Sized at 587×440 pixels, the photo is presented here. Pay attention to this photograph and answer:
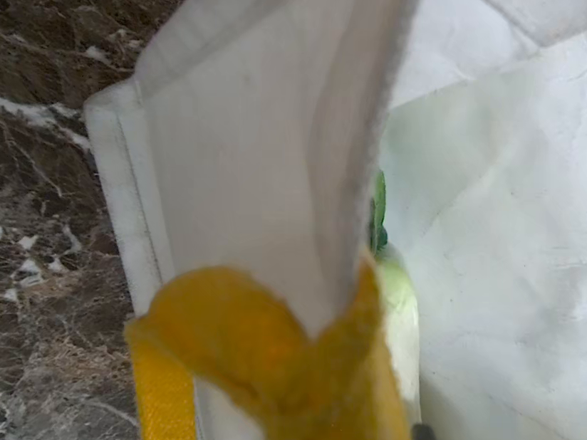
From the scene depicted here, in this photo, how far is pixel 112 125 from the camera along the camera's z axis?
0.263 m

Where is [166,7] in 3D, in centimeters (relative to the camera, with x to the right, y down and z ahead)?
(-6.9, -11.4, 28.5)

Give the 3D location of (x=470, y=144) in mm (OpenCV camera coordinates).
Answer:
(85, -34, 214)

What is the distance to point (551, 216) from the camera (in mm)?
197

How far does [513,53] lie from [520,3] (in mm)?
20

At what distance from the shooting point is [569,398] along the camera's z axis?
0.224 metres

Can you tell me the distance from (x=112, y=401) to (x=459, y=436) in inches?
7.31

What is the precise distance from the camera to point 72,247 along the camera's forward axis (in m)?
0.264

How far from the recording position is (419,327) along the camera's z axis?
274 mm

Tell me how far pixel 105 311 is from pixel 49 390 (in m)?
0.039

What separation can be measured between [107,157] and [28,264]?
58 millimetres

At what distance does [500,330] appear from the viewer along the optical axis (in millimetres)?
244

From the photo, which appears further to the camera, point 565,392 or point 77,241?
point 77,241

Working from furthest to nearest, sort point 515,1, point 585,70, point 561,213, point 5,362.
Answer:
point 5,362
point 561,213
point 585,70
point 515,1

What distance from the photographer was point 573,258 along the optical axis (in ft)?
0.645

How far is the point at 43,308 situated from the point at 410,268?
7.21 inches

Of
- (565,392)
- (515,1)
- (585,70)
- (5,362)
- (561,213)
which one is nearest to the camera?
(515,1)

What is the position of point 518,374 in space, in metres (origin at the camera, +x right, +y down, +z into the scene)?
(0.122, 0.078, 0.243)

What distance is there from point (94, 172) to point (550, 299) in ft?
0.777

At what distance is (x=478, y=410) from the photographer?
26.4 centimetres

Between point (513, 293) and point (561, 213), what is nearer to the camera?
point (561, 213)

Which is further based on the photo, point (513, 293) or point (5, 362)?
point (5, 362)

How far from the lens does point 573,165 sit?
0.588ft
